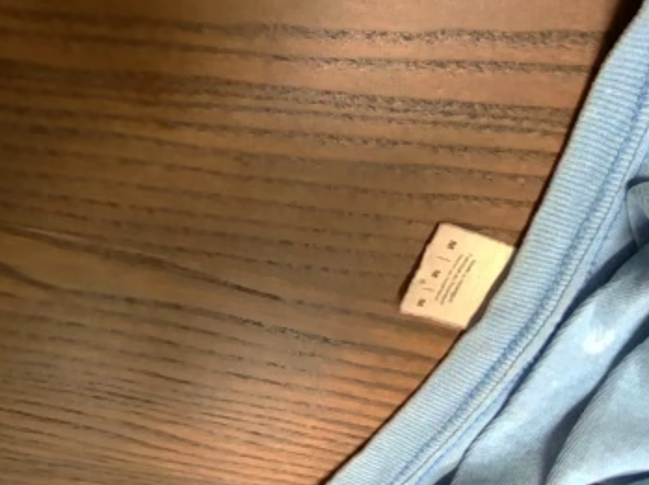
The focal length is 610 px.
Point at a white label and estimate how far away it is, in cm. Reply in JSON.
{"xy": [465, 259], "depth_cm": 16.1}
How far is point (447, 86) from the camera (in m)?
0.140
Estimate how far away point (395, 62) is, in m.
0.137
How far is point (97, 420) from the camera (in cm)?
17.7
